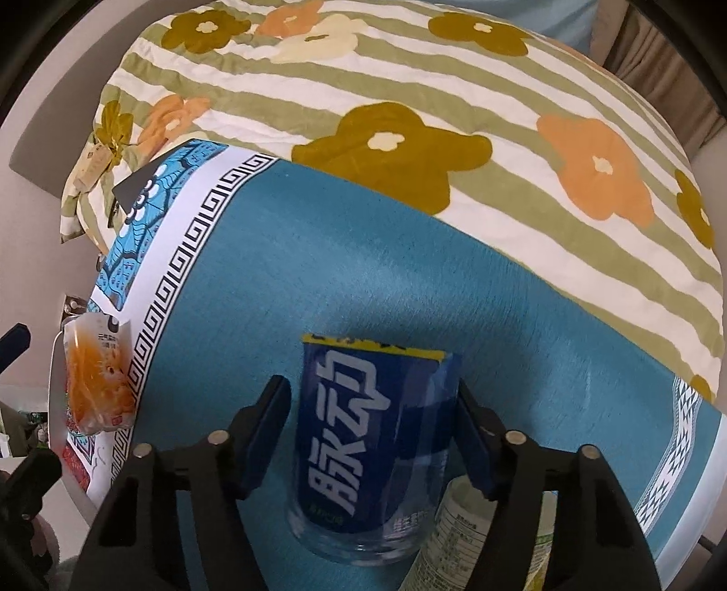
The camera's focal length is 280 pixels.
Less than 11 inches from the camera: is that where the blue tablecloth at (364, 282) is? Reply YES or NO.
YES
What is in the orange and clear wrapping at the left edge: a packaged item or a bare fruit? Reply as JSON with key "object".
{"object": "packaged item"}
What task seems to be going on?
The gripper seems to be reaching to pick up a blue container with white lettering.
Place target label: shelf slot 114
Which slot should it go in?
Shelf slot 114
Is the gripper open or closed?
The gripper is open.
